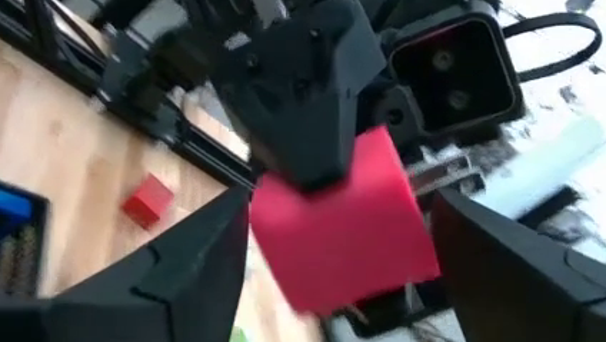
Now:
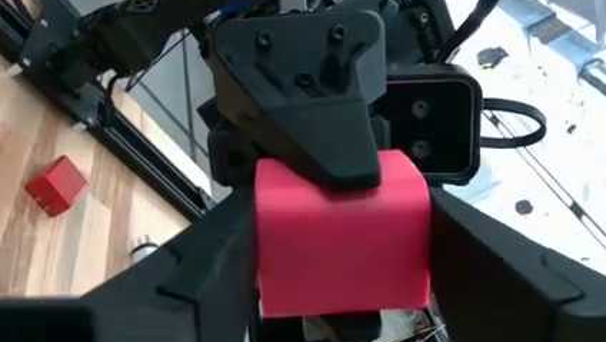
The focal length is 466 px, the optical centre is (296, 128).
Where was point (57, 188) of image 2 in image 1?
[147, 203]
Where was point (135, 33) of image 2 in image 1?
[192, 50]
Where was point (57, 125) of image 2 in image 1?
[142, 147]
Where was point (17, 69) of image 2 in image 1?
[99, 104]
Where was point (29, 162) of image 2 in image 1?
[120, 183]
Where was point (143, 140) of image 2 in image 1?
[221, 149]
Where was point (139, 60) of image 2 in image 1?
[200, 74]
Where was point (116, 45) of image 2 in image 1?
[179, 63]
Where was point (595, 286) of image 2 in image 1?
on the gripper
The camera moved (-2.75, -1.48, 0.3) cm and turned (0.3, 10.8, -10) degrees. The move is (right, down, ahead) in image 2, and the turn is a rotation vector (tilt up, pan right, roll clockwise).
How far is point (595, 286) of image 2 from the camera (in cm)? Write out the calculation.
In image 1: it moves with the camera, so can't triangulate
Depth by eye ~ 6.2 cm
